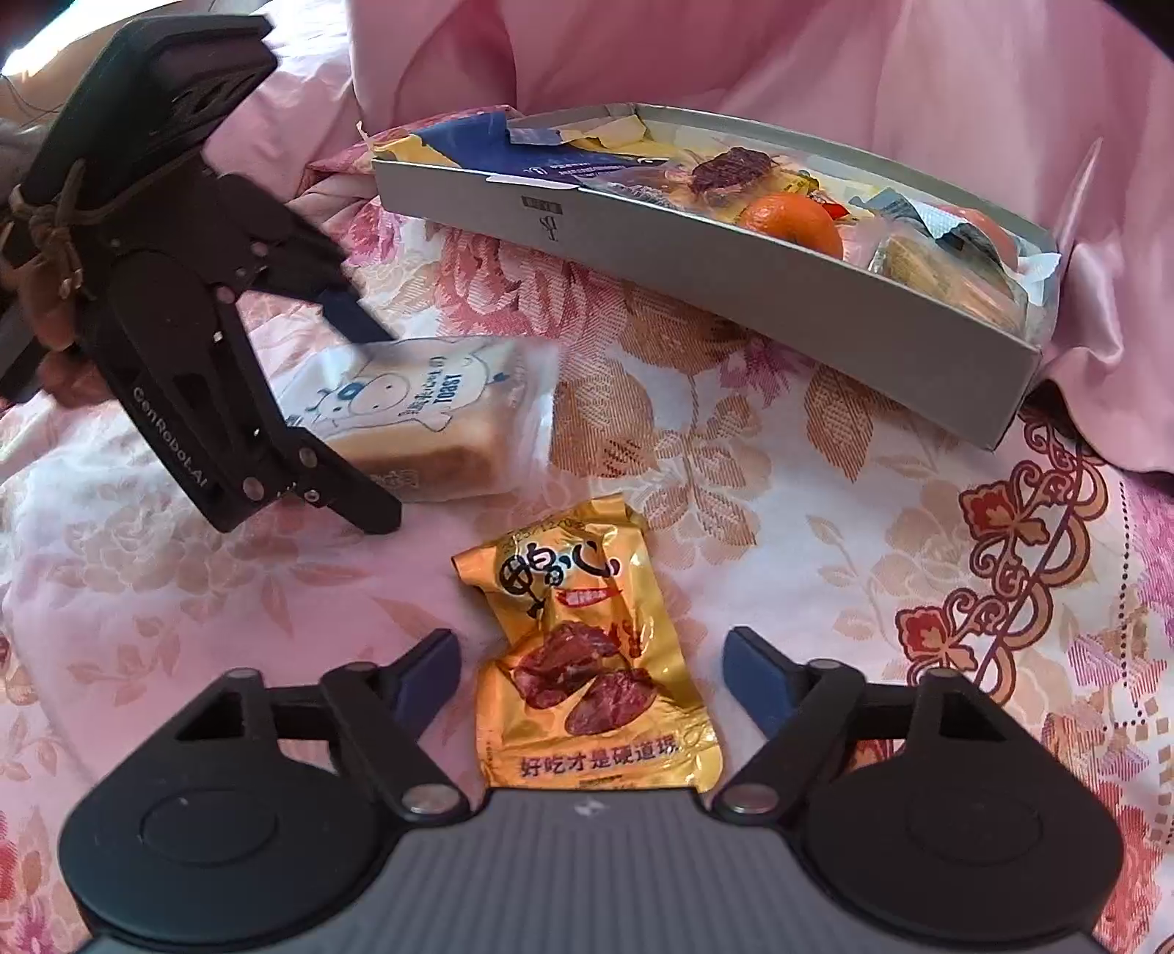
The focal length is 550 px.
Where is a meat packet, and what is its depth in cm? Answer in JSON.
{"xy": [593, 700], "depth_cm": 14.3}
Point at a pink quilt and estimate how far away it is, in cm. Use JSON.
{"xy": [813, 514], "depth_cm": 18.3}
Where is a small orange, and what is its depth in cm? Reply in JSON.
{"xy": [789, 216], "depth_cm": 14.2}
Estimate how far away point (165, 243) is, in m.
0.12
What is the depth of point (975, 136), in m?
0.23
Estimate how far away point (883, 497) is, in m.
0.17
